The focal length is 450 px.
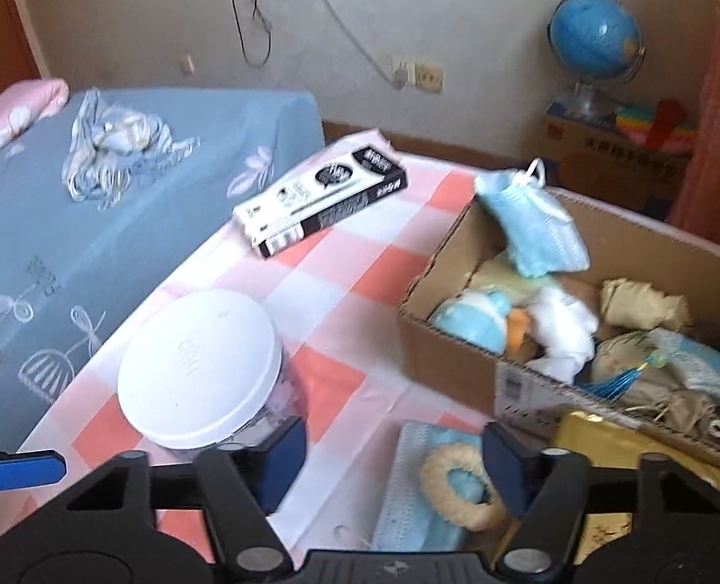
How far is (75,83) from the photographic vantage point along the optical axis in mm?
2374

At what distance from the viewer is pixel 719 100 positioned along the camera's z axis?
48.2 cm

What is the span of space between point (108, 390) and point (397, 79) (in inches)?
49.23

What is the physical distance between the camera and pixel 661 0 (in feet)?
2.269

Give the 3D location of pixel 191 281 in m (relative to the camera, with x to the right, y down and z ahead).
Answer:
(-0.147, -0.010, 0.377)

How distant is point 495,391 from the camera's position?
22.2 centimetres

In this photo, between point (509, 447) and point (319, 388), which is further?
point (319, 388)

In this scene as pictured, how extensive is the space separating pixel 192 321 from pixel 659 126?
983 mm

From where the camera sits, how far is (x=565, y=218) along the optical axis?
25.6 centimetres

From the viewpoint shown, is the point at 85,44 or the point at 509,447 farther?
the point at 85,44

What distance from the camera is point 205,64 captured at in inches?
65.56

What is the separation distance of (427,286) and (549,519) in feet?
0.612

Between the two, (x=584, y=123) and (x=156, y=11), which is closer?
(x=584, y=123)

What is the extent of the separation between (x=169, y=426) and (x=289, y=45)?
1.510 meters

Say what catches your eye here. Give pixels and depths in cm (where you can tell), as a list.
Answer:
- cream hair ring [463,488]
- cardboard box [448,326]: 23.6 cm
- blue face mask [411,491]: 20.2 cm

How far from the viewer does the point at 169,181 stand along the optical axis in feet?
2.265

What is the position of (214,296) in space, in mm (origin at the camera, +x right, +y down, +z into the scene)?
(-85, 2, 257)

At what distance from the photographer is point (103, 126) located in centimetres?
79.2
